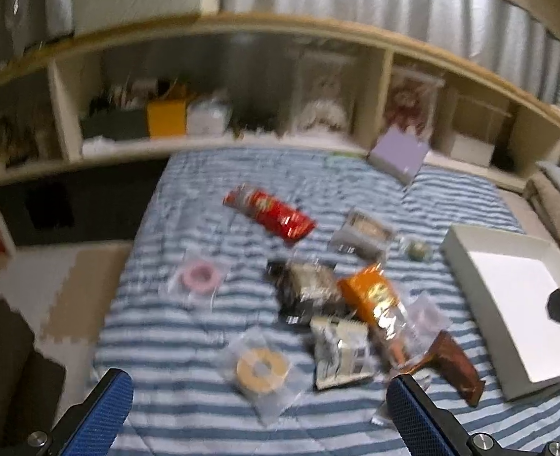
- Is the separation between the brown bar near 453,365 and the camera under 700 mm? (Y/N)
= Y
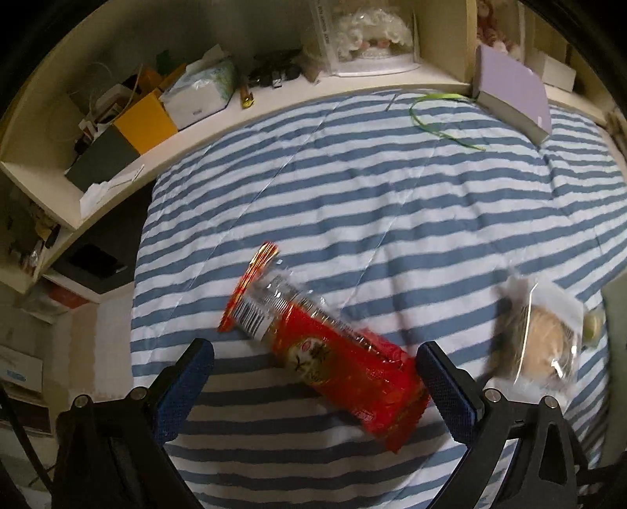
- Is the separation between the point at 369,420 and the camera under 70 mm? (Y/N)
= N
